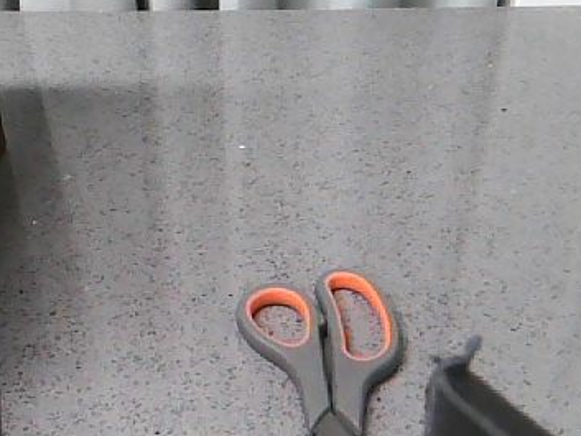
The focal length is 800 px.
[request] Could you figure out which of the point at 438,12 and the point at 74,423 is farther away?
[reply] The point at 438,12.
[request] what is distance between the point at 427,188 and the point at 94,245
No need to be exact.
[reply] About 206mm.
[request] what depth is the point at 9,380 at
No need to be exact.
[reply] About 366mm.
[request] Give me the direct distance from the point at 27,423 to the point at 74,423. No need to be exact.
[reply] About 21mm.
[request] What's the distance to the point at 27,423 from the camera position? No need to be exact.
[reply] About 346mm.
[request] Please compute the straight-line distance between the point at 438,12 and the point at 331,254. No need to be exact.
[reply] About 360mm.
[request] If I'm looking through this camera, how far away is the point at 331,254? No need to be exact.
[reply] About 451mm.
